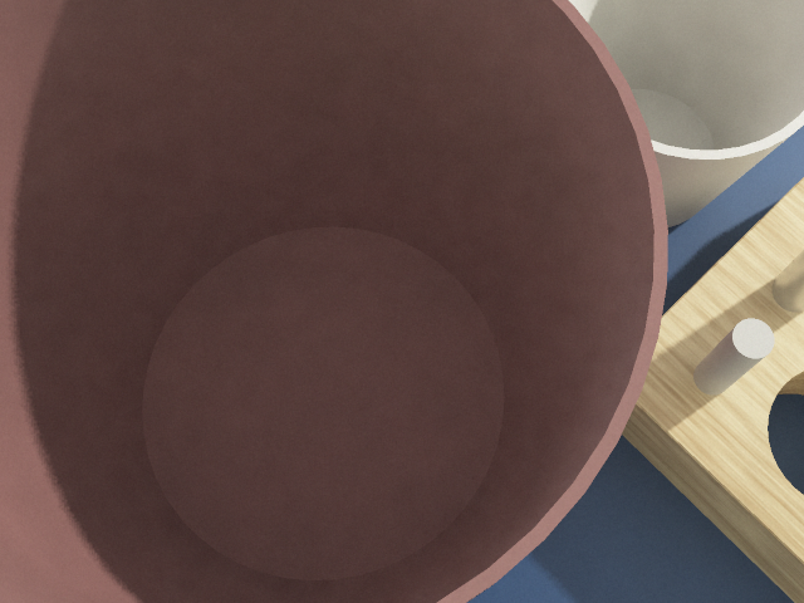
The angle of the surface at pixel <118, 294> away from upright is 15 deg.
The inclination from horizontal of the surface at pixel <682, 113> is 0 deg.
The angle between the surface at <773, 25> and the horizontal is 80 deg.
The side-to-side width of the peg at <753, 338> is 1.1cm.
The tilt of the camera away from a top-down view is 19 deg.
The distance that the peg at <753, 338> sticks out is 4.2cm.
